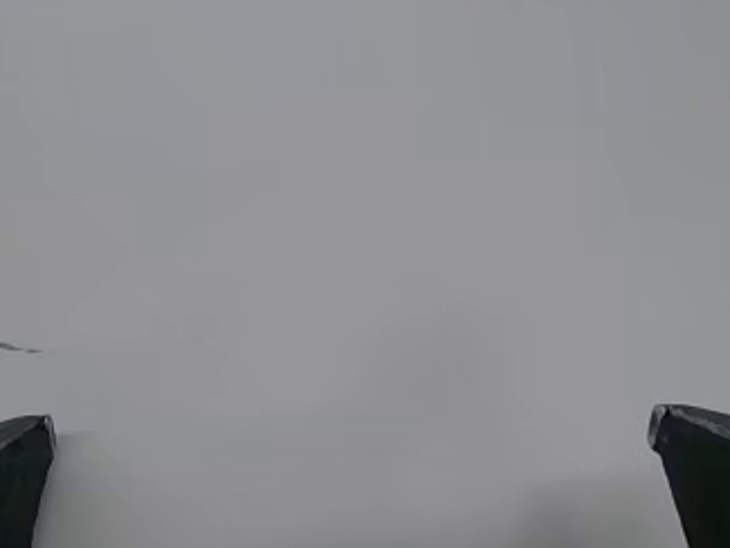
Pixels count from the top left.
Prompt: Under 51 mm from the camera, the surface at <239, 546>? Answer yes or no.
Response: No.

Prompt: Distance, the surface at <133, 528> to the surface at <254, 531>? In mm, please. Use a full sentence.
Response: In the real scene, the surface at <133, 528> and the surface at <254, 531> are separated by 14 mm, point to point.

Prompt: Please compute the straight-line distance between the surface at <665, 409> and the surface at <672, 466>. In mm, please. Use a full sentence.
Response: The actual distance between the surface at <665, 409> and the surface at <672, 466> is close to 6 mm.

